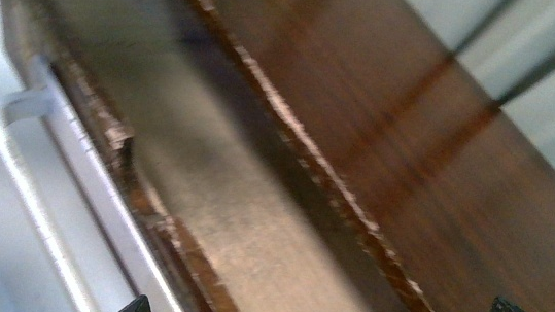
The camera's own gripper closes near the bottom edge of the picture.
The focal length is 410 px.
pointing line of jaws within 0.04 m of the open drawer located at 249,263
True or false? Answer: false
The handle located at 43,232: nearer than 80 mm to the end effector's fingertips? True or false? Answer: false
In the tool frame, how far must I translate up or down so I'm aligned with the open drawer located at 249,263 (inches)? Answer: down by 3.4 in
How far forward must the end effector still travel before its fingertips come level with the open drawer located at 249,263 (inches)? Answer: 5.2 in
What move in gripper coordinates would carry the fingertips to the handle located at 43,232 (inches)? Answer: left by 4.3 in; down by 1.0 in; forward by 2.8 in
